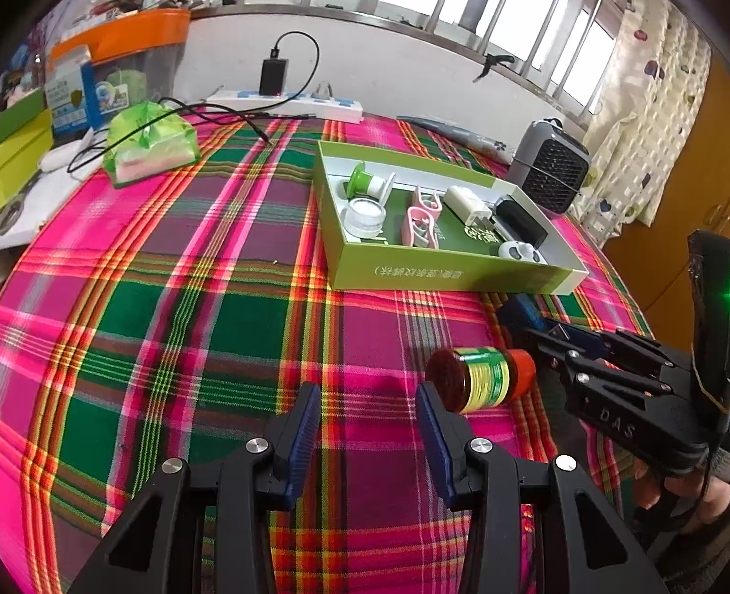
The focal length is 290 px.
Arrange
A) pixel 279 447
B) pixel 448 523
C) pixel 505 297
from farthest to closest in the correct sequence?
pixel 505 297 → pixel 448 523 → pixel 279 447

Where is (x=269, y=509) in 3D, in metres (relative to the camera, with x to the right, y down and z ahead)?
(-0.026, 0.057, 0.061)

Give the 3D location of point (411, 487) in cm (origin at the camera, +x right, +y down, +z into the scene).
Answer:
(2.1, 8.2, 10.6)

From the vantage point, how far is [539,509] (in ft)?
0.18

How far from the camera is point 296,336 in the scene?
142 mm

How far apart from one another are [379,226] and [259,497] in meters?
0.18

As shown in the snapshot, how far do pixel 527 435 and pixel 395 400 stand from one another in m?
0.08

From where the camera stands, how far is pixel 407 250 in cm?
15.2

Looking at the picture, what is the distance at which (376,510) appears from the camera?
0.317 feet

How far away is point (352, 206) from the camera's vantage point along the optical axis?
195 mm

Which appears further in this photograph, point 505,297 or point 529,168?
point 529,168

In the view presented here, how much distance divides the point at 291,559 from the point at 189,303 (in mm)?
133

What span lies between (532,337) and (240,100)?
1.567 ft

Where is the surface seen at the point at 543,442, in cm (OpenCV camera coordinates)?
(10.7, 8.4, 13.3)

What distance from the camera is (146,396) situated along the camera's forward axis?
0.328 ft

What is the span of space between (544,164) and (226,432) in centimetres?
42.7

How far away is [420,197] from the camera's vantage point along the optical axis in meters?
0.23

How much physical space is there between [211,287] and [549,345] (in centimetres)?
20.1

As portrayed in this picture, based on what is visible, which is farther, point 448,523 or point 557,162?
point 557,162

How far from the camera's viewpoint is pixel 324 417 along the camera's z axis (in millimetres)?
119

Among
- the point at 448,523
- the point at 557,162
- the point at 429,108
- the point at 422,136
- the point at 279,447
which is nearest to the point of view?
the point at 279,447

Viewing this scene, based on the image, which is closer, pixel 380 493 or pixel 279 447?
pixel 279 447

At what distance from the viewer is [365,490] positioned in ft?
0.33
